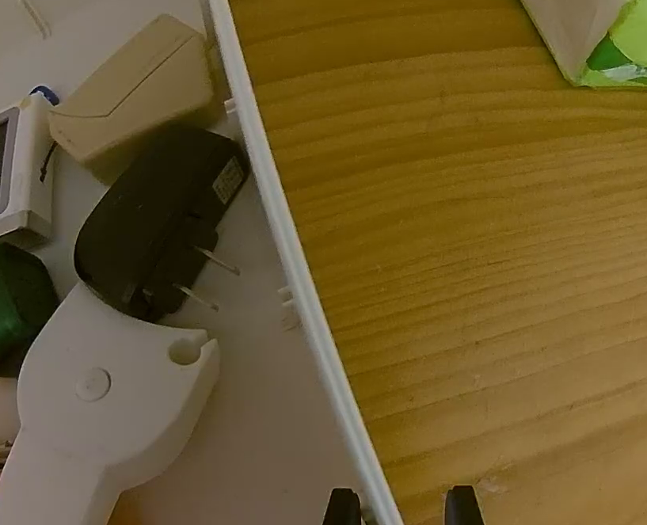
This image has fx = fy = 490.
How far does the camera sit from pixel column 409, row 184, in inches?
6.9 inches or so.
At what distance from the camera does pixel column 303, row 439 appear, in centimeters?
The depth is 14.6 centimeters.
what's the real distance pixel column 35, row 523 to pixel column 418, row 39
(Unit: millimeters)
Roughly 217 millimeters in a straight line.
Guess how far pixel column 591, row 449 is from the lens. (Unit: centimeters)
That's 15.0 centimeters.
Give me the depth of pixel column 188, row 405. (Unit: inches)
Roughly 4.6 inches.
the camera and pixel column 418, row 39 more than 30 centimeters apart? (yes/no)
no
